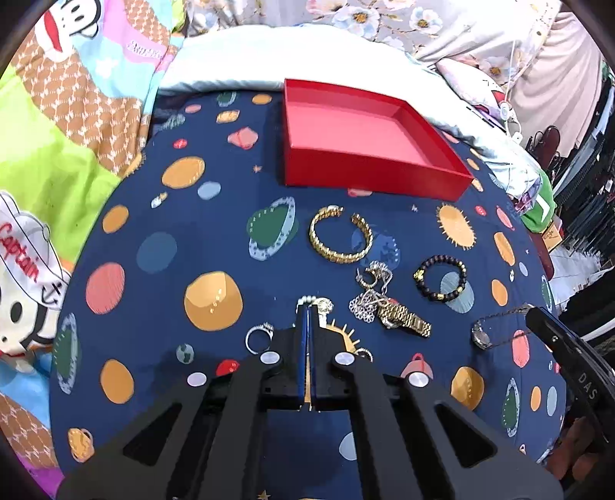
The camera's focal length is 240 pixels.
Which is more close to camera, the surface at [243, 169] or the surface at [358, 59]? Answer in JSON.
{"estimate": "surface at [243, 169]"}
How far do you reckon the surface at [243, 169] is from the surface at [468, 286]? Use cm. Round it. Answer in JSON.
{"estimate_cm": 28}
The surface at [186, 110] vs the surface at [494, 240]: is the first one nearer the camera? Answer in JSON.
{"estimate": false}
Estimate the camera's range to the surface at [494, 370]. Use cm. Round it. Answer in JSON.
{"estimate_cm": 17}
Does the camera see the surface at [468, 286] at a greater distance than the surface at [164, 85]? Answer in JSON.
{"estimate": false}
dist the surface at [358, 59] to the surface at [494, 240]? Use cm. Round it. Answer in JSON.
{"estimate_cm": 73}
